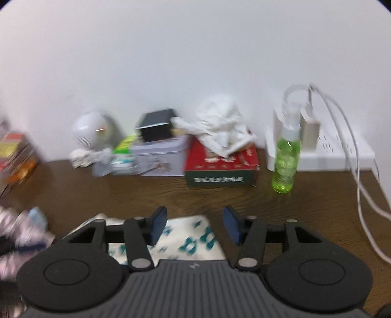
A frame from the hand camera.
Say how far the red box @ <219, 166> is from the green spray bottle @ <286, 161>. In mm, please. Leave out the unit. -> 89
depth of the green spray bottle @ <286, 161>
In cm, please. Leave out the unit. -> 20.6
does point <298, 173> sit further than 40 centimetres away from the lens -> No
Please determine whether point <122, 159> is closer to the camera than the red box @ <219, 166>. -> No
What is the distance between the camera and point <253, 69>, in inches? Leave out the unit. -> 8.9
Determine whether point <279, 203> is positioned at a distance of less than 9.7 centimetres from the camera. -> No
